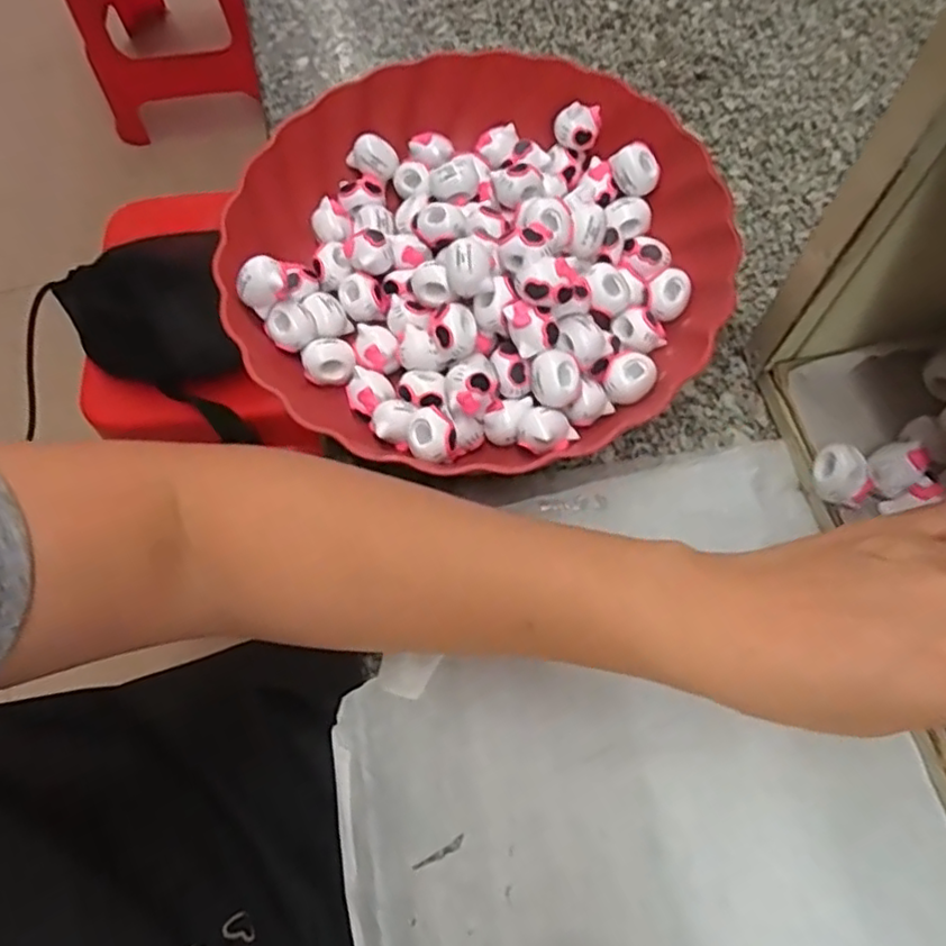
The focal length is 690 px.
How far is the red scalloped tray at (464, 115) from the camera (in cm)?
35.4
